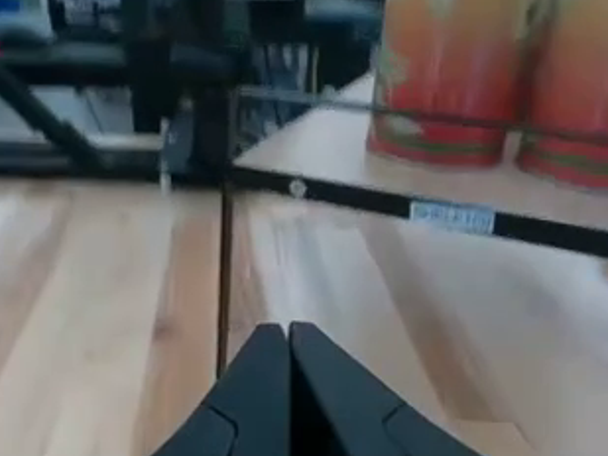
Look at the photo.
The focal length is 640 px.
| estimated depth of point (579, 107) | 11 in. |
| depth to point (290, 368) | 3 in. |
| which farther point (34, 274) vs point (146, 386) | Point (34, 274). |
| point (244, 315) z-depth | 18 in. |
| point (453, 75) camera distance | 12 in. |
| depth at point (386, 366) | 17 in. |
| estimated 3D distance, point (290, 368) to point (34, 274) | 17 in. |
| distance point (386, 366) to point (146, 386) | 6 in. |
